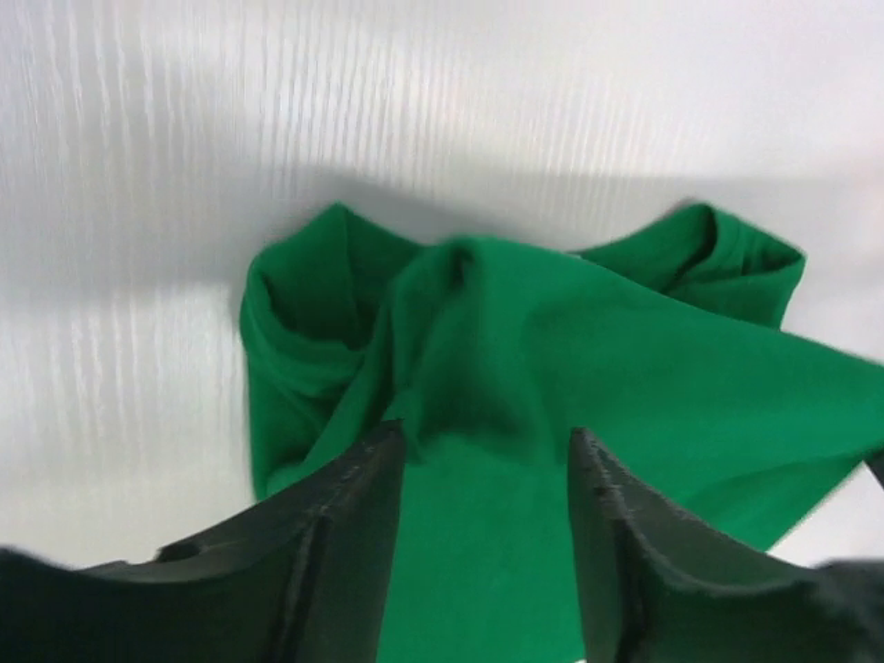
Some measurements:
1. What is the Euclidean distance from the gripper fingertips to the green t-shirt at pixel x=546, y=344?
66mm
